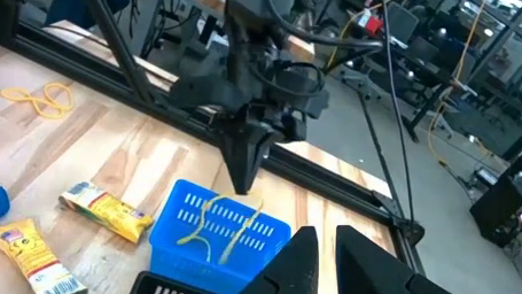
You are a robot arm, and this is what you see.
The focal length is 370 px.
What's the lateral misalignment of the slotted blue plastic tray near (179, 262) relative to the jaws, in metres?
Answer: Left by 0.127 metres
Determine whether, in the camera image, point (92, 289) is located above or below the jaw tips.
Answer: Below
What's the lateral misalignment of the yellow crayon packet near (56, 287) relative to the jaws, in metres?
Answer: Left by 0.216 metres
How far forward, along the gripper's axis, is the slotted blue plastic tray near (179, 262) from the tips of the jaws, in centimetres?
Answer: 21.6 centimetres
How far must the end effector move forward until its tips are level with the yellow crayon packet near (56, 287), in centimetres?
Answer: 16.6 centimetres
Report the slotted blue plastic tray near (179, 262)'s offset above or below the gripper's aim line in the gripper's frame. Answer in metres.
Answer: Down by 0.144 metres
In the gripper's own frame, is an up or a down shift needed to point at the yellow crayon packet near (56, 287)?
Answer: Down
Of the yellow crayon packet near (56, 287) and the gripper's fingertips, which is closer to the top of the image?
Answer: The gripper's fingertips
